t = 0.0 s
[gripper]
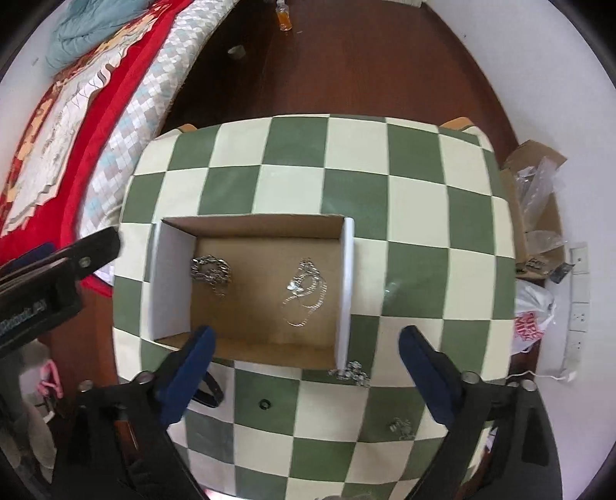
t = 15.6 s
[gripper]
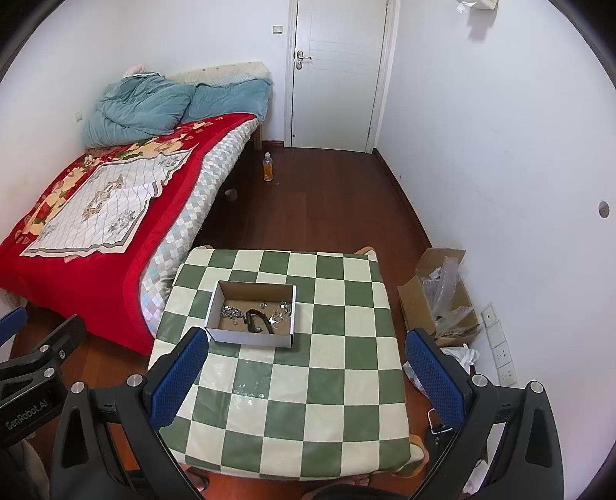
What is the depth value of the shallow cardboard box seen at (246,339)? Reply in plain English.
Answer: The shallow cardboard box seen at (246,339) appears at a camera distance of 0.462 m.
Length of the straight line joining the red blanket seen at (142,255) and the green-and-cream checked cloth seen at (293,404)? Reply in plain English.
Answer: From the red blanket seen at (142,255) to the green-and-cream checked cloth seen at (293,404) it is 0.561 m.
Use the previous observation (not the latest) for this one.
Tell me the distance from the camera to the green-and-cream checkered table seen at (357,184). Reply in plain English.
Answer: The green-and-cream checkered table seen at (357,184) sits 0.255 m from the camera.
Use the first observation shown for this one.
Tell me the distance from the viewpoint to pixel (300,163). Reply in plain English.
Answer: The camera is separated from pixel (300,163) by 0.264 m.
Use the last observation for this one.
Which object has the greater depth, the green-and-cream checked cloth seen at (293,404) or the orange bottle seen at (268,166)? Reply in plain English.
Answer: Between the orange bottle seen at (268,166) and the green-and-cream checked cloth seen at (293,404), the one that lies farther from the camera is the orange bottle.
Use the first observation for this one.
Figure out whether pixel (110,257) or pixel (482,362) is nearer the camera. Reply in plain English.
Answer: Comparing pixel (482,362) and pixel (110,257), the smaller distance from the camera belongs to pixel (110,257).
